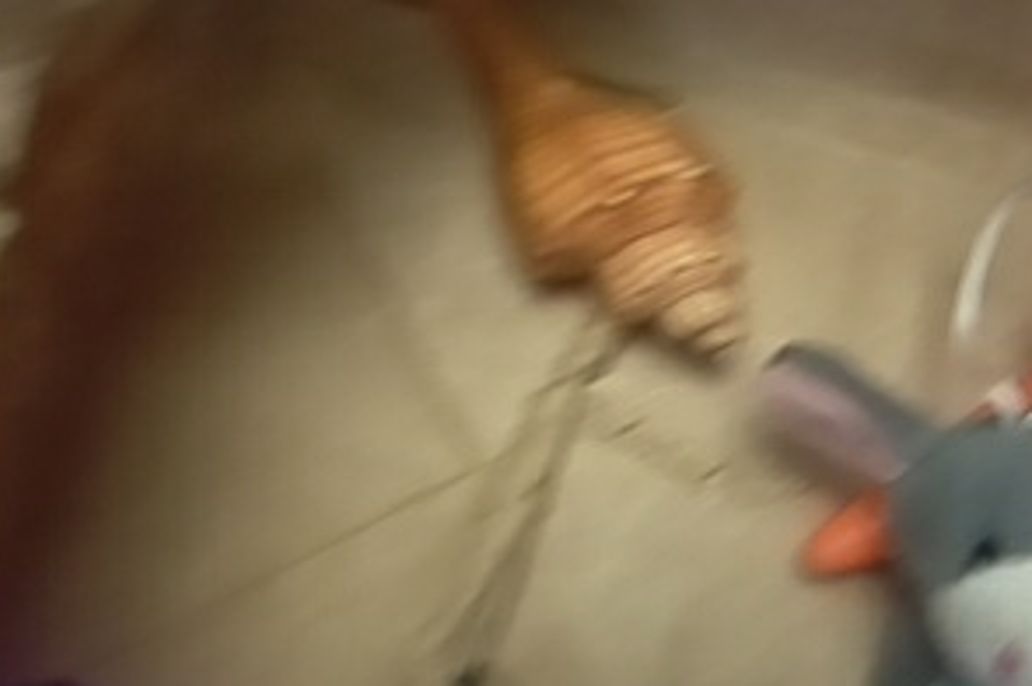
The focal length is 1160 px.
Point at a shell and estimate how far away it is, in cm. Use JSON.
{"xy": [617, 204], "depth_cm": 17.3}
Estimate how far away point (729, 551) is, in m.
0.193
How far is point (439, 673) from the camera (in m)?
0.190
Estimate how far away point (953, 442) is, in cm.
15.9
